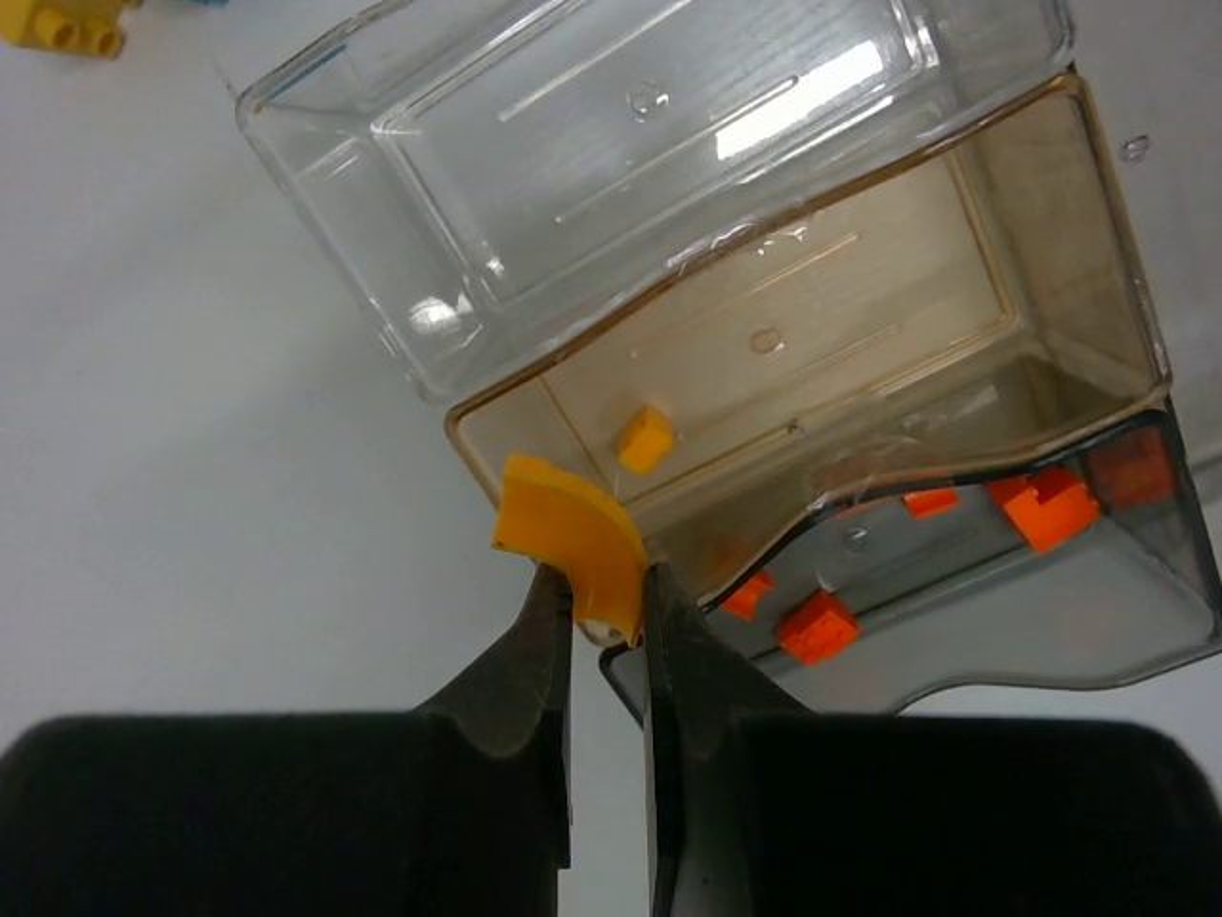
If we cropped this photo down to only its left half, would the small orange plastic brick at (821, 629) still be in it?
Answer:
no
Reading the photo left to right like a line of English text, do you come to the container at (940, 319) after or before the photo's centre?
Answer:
after
